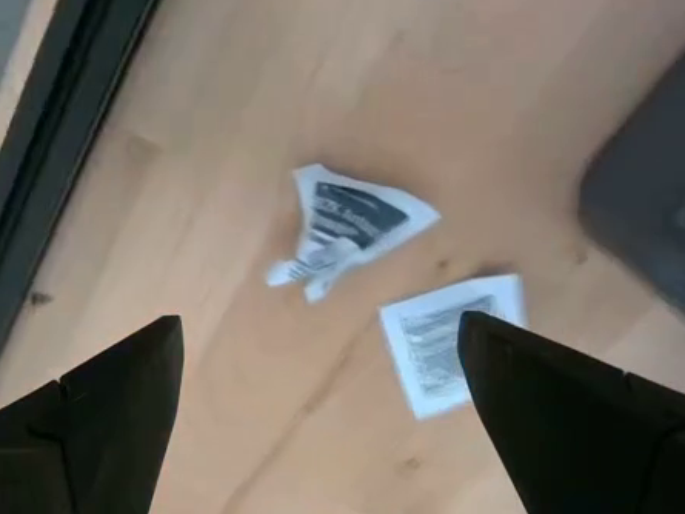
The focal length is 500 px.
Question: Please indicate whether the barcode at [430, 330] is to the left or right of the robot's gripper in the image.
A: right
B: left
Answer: A

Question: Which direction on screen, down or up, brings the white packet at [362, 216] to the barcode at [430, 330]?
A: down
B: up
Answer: A

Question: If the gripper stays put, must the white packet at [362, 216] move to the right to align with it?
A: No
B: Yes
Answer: A

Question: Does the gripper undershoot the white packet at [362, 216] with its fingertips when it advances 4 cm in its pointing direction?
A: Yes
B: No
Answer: A

